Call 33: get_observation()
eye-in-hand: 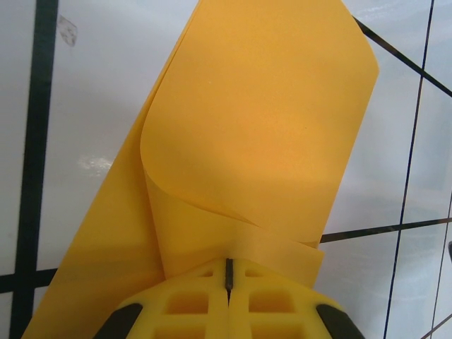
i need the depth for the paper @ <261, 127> 9.8 cm
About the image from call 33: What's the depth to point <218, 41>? 8.5 cm
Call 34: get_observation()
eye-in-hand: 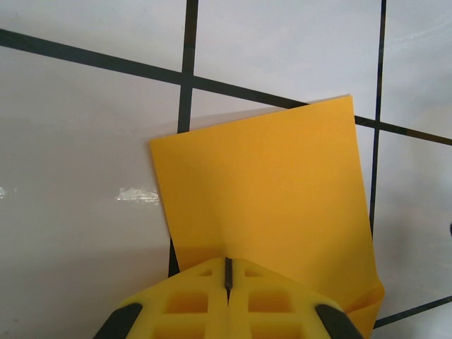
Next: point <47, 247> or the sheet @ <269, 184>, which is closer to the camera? Point <47, 247>
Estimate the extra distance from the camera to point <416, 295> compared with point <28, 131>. 9.0 cm
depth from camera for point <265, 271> 8.1 cm
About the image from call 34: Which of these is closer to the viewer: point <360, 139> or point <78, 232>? Point <78, 232>
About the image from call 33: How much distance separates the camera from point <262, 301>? 7.3 cm
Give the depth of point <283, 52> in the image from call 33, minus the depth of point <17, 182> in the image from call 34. 3.4 cm
